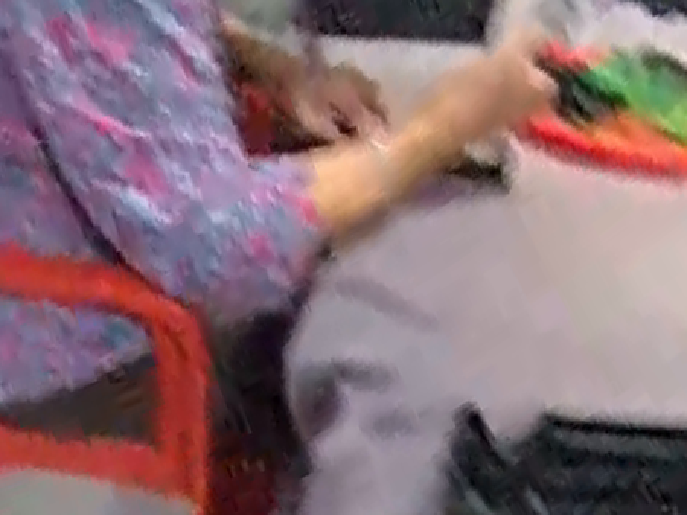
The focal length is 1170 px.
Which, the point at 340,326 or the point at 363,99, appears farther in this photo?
the point at 363,99

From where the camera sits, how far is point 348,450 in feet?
2.297

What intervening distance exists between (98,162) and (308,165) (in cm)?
15.3

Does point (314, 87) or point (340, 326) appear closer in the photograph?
point (340, 326)

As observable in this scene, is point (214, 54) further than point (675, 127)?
No

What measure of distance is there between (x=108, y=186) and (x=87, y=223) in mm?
57

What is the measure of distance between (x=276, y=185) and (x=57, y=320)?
0.227 m

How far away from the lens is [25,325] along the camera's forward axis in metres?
0.919

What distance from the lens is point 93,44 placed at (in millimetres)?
731

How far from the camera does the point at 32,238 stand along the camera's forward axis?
89.0cm

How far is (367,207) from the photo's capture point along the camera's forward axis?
0.909 metres

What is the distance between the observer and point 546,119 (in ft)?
3.355

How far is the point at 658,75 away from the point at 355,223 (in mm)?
365

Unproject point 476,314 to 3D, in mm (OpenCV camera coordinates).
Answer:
(91, 39, 816)

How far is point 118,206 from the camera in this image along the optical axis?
80.6cm

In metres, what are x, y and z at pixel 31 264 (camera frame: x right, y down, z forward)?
(-0.234, 0.005, 0.867)

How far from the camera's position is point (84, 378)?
98.1 centimetres

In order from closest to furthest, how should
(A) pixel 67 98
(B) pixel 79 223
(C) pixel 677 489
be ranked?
(C) pixel 677 489 → (A) pixel 67 98 → (B) pixel 79 223

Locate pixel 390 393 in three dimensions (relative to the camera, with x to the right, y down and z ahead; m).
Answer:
(0.028, 0.080, 0.697)

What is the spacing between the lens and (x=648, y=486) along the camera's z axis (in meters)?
0.514

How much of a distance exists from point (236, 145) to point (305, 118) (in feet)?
0.683

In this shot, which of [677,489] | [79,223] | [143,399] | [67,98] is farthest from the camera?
[143,399]

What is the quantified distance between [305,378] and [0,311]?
269mm
